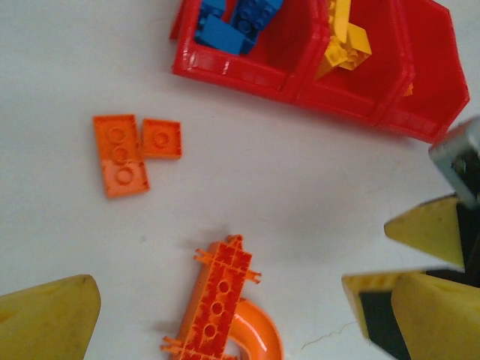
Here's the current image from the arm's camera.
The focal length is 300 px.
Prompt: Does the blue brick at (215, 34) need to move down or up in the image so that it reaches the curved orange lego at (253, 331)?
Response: down

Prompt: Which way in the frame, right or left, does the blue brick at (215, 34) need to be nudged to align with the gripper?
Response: right

